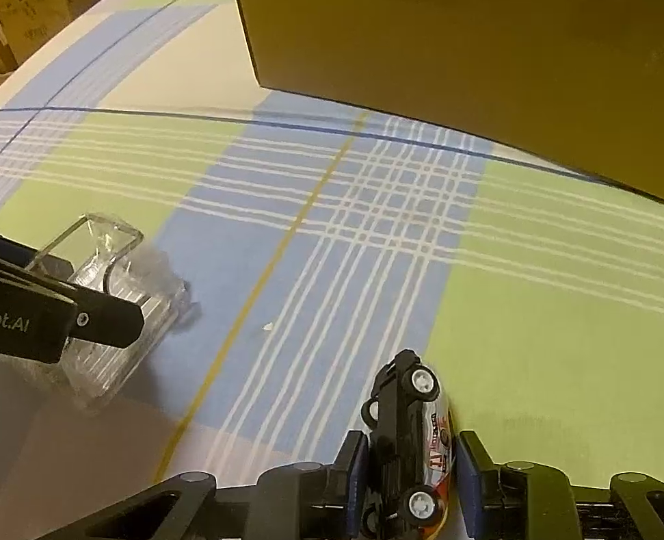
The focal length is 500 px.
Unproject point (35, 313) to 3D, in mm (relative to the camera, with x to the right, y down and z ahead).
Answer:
(-78, 9, 118)

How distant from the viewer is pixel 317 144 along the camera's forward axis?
0.276 metres

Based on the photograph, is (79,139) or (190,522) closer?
(190,522)

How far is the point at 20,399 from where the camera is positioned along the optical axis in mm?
200

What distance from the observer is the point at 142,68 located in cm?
37.8

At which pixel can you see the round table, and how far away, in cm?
[619,329], 18.0 cm

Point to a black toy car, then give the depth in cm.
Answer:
[410, 466], 11.9 cm

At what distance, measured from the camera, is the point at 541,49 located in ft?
0.655

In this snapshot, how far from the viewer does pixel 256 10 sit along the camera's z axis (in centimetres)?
27.1

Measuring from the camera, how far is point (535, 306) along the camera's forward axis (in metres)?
0.193

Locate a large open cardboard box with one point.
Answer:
(550, 55)

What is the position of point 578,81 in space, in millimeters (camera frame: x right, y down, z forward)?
(107, -88, 201)

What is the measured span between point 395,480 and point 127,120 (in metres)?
0.308

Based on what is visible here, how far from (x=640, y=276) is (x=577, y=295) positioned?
3.4 cm

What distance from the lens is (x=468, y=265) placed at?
211 millimetres

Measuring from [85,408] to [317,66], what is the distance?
0.216m

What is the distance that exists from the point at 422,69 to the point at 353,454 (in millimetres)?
201

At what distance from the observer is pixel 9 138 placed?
35.6 centimetres

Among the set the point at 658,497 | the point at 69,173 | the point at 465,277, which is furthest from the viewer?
the point at 69,173

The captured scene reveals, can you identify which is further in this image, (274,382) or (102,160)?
(102,160)
